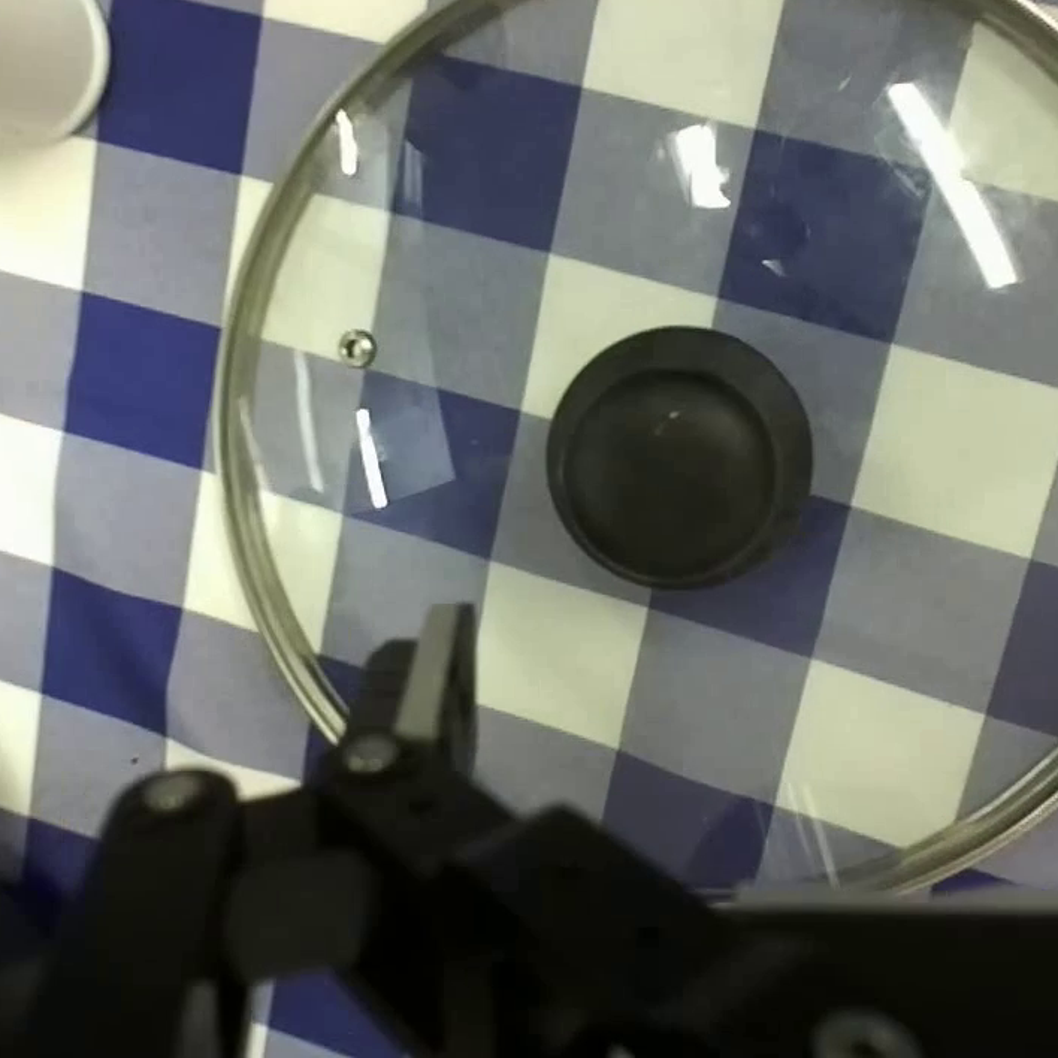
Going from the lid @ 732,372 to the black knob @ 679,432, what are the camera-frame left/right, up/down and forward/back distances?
Left 12 millimetres; down 13 millimetres; back 10 millimetres.
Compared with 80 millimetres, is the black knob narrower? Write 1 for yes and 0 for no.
1
